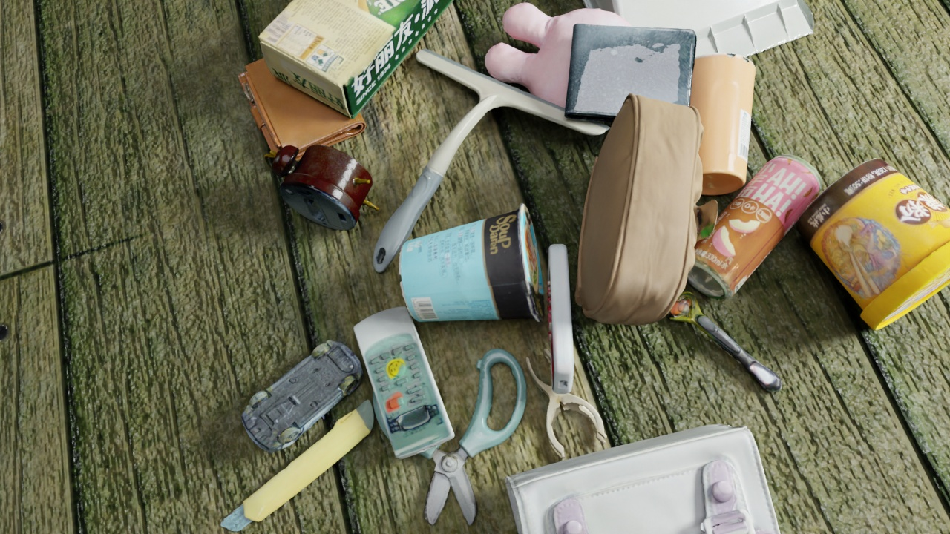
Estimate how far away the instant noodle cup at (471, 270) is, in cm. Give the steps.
Edge pixels: (398, 263), (542, 263)
Actual span ~ 13.4 cm
Span in the image = 542 - 398 = 144 px
Focal length ~ 680 px
Depth = focal length * actual span / span in the image = 680 * 13.4 / 144 = 63.3 cm
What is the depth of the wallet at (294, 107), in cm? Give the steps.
Edge pixels: (246, 65), (362, 132)
Actual span ~ 14.8 cm
Span in the image = sqrt((362 - 246)**2 + (132 - 65)**2) = 134 px
Depth = focal length * actual span / span in the image = 680 * 14.8 / 134 = 75.1 cm
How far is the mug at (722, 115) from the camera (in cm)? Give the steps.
Edge pixels: (725, 54), (713, 195)
Actual span ~ 14.1 cm
Span in the image = sqrt((725 - 713)**2 + (195 - 54)**2) = 142 px
Depth = focal length * actual span / span in the image = 680 * 14.1 / 142 = 67.5 cm
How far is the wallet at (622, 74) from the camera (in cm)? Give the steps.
Edge pixels: (568, 74), (692, 74)
Actual span ~ 12.1 cm
Span in the image = 692 - 568 = 124 px
Depth = focal length * actual span / span in the image = 680 * 12.1 / 124 = 66.4 cm
